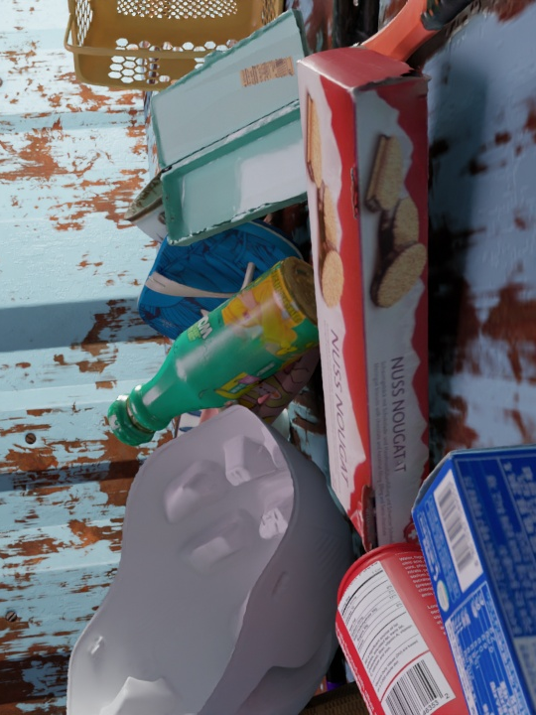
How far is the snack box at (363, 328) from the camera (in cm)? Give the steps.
Opposite edges: (366, 47), (366, 548)
Real size ≈ 26.9 cm
Apparent size = 548 - 47 = 501 px
Focal length ≈ 910 px
Depth = focal length · real size / apparent size = 910 · 26.9 / 501 = 48.9 cm
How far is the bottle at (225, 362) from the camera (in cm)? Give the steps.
Opposite edges: (113, 434), (313, 292)
Real size ≈ 19.3 cm
Apparent size = √((313 - 113)² + (434 - 292)²) = 245 px
Depth = focal length · real size / apparent size = 910 · 19.3 / 245 = 71.7 cm
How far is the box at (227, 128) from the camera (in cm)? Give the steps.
Opposite edges: (299, 12), (171, 243)
Real size ≈ 20.9 cm
Apparent size = √((299 - 171)² + (243 - 12)²) = 264 px
Depth = focal length · real size / apparent size = 910 · 20.9 / 264 = 72.0 cm
